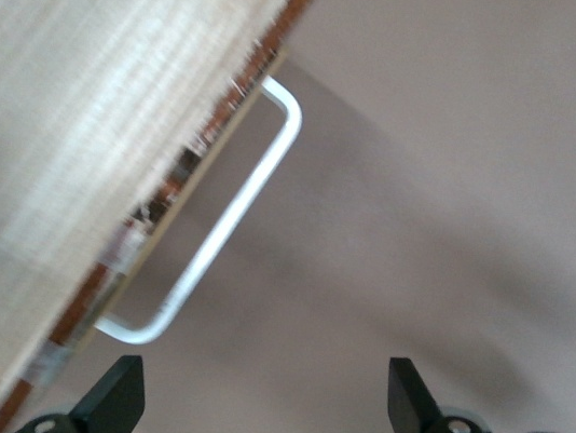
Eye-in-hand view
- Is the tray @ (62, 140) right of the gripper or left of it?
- left
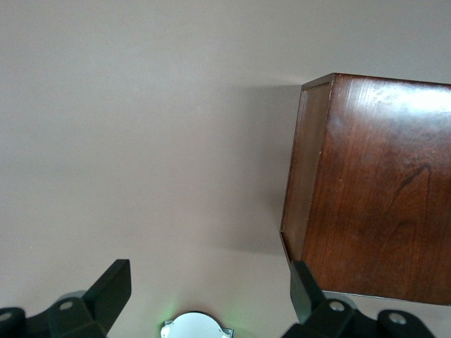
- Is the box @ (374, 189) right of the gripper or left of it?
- right
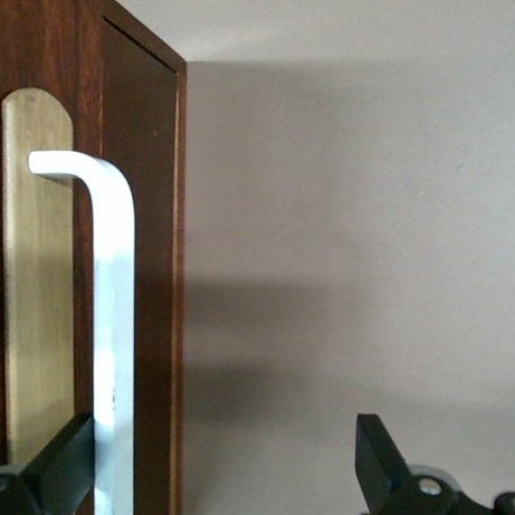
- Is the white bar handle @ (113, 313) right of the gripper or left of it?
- left
